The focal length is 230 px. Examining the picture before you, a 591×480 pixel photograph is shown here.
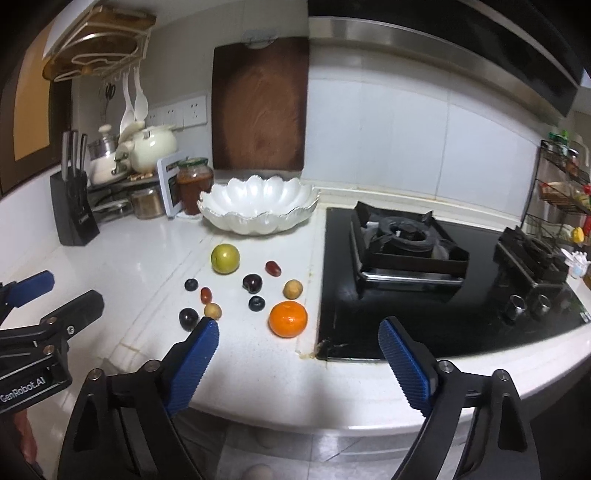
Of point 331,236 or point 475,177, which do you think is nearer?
point 331,236

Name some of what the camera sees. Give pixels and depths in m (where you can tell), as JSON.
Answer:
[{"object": "green apple", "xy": [225, 259], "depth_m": 0.339}, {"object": "spice rack", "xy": [562, 185]}, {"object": "white scalloped bowl", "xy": [259, 207]}, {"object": "black gas hob", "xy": [425, 259]}]

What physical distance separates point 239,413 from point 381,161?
2.094ft

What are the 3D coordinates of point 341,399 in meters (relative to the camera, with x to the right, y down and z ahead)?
(0.043, 0.146, 0.192)

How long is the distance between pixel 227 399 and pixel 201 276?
0.22 metres

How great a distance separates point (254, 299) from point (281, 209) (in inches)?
13.05

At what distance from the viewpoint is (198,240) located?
456 mm

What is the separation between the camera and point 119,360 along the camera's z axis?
7.86 inches

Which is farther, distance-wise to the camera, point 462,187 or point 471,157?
point 462,187

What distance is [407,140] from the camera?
523mm

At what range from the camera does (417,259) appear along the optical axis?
1.049 feet

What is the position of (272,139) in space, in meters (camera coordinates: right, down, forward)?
(-0.070, -0.302, 0.548)

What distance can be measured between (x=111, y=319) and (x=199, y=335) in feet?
0.99

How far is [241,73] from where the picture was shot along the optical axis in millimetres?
452

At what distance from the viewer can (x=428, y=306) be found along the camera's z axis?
0.29 metres

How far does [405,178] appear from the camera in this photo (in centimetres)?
58.4

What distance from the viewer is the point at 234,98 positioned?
0.49 metres

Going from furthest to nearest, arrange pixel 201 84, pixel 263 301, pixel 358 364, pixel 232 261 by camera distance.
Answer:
pixel 201 84
pixel 232 261
pixel 263 301
pixel 358 364
